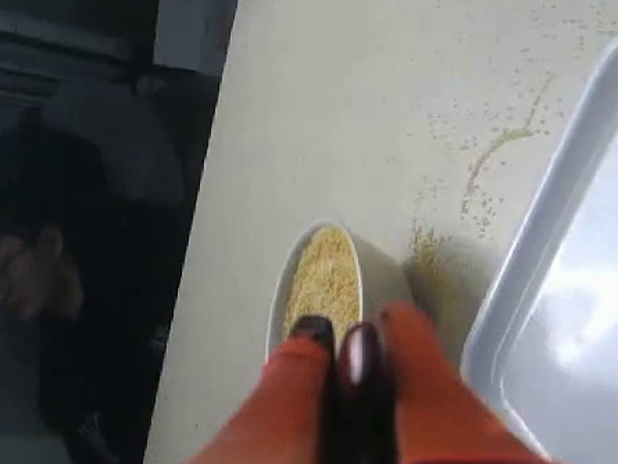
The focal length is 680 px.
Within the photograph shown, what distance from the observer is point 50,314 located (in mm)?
1559

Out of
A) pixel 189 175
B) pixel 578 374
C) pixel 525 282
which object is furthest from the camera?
pixel 189 175

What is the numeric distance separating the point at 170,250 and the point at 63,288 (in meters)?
0.24

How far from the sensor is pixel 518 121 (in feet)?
1.09

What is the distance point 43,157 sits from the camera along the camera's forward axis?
1615 millimetres

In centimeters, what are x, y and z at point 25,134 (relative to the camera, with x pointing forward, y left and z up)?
(161.6, 65.0, 22.8)

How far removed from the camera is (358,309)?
359mm

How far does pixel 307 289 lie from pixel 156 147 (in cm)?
134.9

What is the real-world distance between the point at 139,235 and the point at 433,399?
1.61 meters

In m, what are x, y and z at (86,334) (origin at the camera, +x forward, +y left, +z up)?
(1.579, 0.490, -0.223)

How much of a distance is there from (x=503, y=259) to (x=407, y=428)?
0.26 m

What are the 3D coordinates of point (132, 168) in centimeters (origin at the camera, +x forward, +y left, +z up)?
(166.5, 42.1, 15.3)

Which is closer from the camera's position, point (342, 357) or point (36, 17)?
point (342, 357)

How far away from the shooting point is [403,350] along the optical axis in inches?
3.95

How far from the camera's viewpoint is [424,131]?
16.40 inches

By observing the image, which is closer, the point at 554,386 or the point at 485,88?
the point at 554,386

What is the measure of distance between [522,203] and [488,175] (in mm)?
34

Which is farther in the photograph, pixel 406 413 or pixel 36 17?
pixel 36 17

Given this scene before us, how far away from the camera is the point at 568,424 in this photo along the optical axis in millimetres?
272

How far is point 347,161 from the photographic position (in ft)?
1.69

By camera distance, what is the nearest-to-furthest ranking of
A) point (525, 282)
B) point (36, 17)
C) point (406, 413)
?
point (406, 413)
point (525, 282)
point (36, 17)

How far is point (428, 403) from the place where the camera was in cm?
8.6

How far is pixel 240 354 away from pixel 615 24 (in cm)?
48.7
